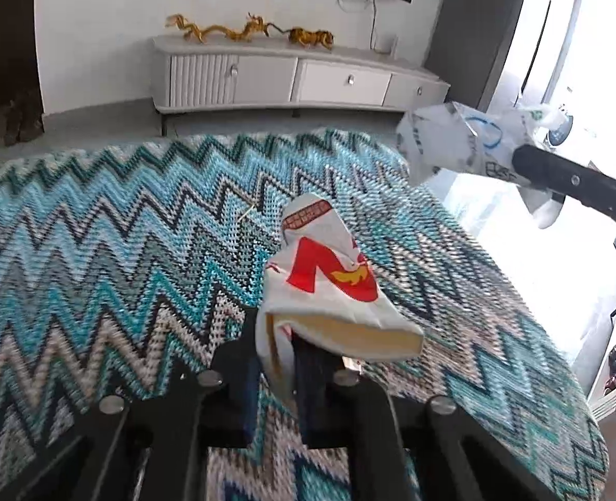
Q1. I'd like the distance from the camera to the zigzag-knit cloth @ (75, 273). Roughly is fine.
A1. Approx. 0.20 m

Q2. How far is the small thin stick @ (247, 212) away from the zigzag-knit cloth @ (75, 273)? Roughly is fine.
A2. Approx. 0.17 m

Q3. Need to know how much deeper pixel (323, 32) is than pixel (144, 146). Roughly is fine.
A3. Approx. 1.05 m

